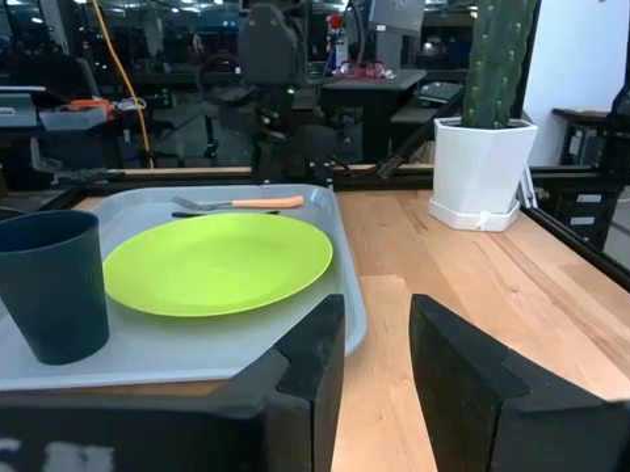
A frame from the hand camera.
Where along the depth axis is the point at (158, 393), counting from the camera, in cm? 31.2 centimetres
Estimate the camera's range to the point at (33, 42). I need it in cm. 301.7 centimetres
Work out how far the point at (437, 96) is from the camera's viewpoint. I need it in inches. 49.5 inches
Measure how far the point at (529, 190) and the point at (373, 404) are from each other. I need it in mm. 454 millimetres
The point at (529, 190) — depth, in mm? 606 millimetres
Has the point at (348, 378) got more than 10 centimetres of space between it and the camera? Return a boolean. True
